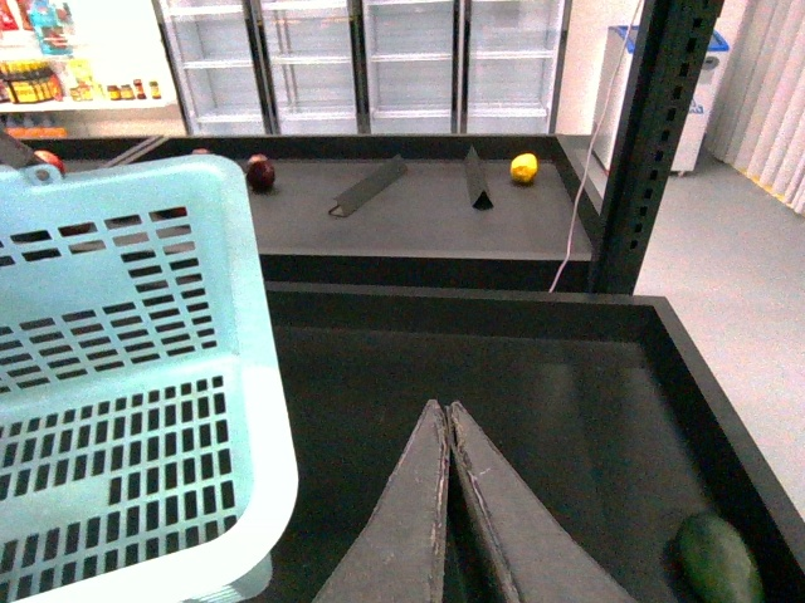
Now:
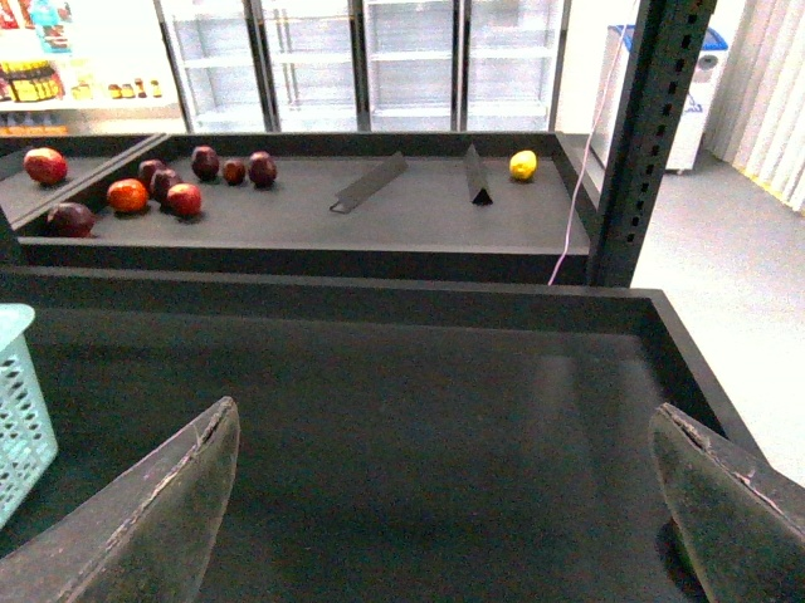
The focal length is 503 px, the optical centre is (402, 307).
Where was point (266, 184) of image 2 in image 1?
[264, 187]
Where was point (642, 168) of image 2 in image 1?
[645, 174]
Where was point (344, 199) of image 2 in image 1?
[343, 202]
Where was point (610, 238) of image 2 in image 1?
[613, 244]
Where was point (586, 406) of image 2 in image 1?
[589, 417]
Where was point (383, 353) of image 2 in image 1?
[382, 362]
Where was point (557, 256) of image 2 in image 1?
[559, 262]
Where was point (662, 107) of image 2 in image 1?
[666, 112]
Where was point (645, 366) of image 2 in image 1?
[649, 375]
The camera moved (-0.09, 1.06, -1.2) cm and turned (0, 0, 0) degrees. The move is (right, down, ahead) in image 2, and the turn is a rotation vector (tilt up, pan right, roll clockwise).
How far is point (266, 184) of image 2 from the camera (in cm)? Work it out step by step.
In image 1: (264, 187)
Lens distortion: small
Without the rotation = (264, 187) rotated by (0, 0, 0) degrees = (264, 187)
Shift in y = 187 - 184 = 3 px, too small to triangulate
Depth by eye ≈ 130.1 cm
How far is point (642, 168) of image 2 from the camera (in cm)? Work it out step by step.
In image 1: (645, 174)
Lens distortion: small
Without the rotation = (645, 174) rotated by (0, 0, 0) degrees = (645, 174)
Shift in y = 174 - 168 = 6 px, too small to triangulate
Depth by eye ≈ 65.0 cm
